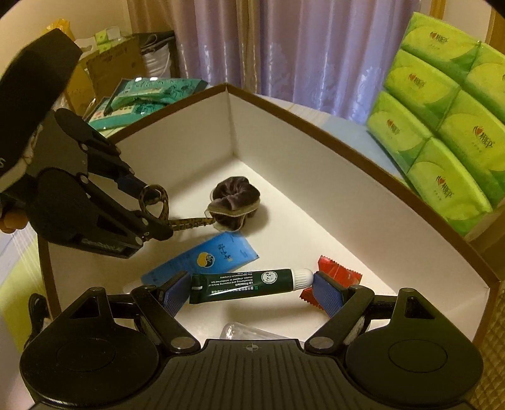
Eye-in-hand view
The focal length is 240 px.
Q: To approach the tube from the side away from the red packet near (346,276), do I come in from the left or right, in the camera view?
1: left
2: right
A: 1
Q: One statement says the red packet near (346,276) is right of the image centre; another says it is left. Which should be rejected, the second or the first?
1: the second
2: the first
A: 1
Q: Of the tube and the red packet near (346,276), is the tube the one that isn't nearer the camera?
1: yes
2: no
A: 2
